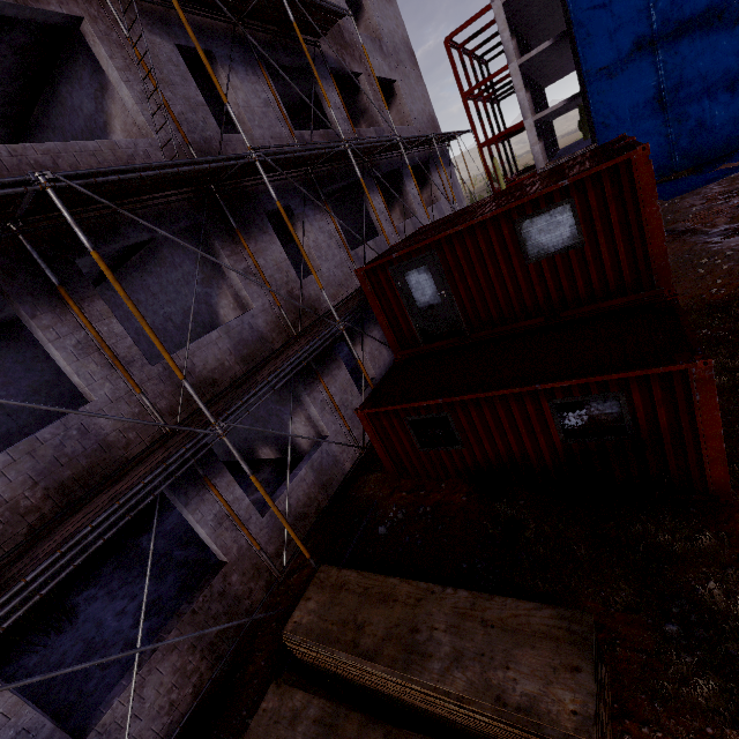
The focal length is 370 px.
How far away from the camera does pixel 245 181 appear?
9.28 m

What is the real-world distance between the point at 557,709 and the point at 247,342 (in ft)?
26.4

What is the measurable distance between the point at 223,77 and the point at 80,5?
3225 millimetres

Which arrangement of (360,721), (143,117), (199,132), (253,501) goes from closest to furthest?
1. (360,721)
2. (143,117)
3. (199,132)
4. (253,501)

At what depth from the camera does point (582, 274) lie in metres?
7.28

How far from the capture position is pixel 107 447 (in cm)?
617

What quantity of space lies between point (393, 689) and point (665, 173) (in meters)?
34.5

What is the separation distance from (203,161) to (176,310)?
575 cm

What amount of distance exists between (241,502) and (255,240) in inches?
251

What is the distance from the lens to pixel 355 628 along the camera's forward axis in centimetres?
534

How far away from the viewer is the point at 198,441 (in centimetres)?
574

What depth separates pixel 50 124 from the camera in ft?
31.3

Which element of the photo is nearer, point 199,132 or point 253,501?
point 199,132

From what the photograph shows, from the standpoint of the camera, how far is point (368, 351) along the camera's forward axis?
41.6 feet

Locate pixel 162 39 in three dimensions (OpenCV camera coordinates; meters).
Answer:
(-4.70, -7.48, 8.38)

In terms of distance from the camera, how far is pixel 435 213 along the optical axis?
65.6 ft

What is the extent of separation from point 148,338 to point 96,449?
781 centimetres

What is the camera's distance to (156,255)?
1035 cm

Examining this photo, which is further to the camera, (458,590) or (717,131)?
(717,131)

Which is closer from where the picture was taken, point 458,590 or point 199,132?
point 458,590

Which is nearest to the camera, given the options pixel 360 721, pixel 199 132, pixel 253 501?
pixel 360 721

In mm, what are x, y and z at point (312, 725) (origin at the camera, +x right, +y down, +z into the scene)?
(-761, 4745, 4922)

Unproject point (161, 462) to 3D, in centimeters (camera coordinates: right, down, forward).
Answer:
(-309, 138, 548)
